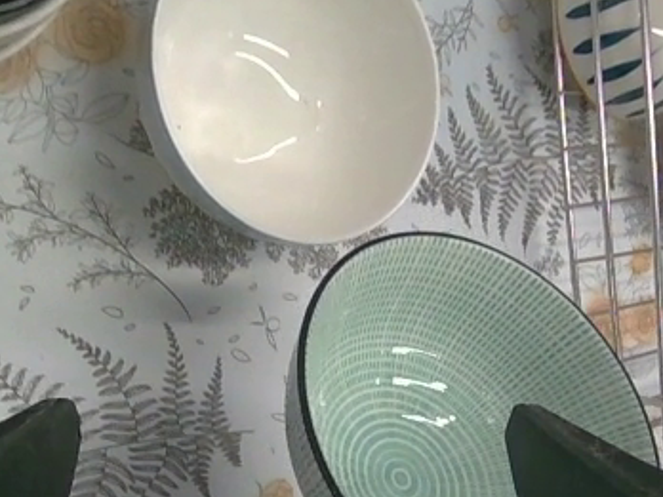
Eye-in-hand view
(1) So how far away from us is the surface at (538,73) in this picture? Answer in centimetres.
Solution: The z-distance from the camera to the surface at (538,73) is 42.9 cm.
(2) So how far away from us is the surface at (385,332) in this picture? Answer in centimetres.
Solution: The z-distance from the camera to the surface at (385,332) is 22.8 cm.
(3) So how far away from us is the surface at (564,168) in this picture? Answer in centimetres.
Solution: The z-distance from the camera to the surface at (564,168) is 40.4 cm.
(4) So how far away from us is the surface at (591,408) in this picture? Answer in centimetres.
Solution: The z-distance from the camera to the surface at (591,408) is 23.3 cm.
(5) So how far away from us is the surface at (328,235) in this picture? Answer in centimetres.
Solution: The z-distance from the camera to the surface at (328,235) is 27.6 cm.
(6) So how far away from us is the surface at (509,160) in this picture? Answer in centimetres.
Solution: The z-distance from the camera to the surface at (509,160) is 41.5 cm.
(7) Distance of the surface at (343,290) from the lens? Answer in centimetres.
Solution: The surface at (343,290) sits 21.0 cm from the camera.
